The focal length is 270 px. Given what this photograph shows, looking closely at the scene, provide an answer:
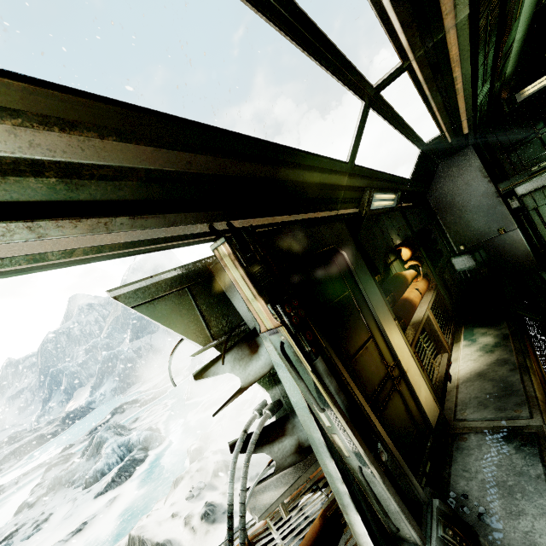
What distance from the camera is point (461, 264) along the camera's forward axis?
774cm

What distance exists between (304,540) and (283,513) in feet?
2.28

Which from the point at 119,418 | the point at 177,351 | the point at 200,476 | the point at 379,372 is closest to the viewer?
the point at 379,372

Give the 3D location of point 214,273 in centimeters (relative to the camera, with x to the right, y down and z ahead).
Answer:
(-47, 0, 218)

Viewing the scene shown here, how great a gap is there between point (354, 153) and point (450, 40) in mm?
1212

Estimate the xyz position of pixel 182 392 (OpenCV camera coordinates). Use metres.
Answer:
(-6.22, 8.28, 18.86)

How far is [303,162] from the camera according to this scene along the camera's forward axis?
7.45 ft

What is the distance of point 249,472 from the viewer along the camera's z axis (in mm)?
4203

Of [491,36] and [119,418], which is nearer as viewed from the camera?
[491,36]

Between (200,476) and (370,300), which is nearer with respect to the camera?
(370,300)

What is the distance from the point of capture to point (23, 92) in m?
0.85

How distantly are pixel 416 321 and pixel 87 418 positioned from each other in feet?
120

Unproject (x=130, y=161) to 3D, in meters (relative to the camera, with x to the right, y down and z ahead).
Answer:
(-0.62, -0.48, 1.18)

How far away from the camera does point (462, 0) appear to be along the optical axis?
2.09m

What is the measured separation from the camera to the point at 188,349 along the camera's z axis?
42125 mm

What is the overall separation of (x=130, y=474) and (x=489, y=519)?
10.2 m

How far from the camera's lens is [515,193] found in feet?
24.8

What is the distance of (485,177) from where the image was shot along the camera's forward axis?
308 inches

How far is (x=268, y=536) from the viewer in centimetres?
282

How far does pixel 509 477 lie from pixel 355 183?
3163 mm

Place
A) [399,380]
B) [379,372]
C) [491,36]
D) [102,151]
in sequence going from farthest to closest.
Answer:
1. [491,36]
2. [399,380]
3. [379,372]
4. [102,151]

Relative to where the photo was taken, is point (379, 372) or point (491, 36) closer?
point (379, 372)

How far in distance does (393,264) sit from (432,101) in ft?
8.15
